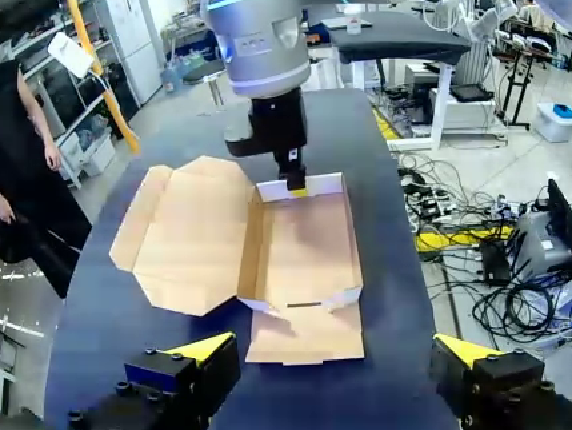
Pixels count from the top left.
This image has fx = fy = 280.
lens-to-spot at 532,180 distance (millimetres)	1305
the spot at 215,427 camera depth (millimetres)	258
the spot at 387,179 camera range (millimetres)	461
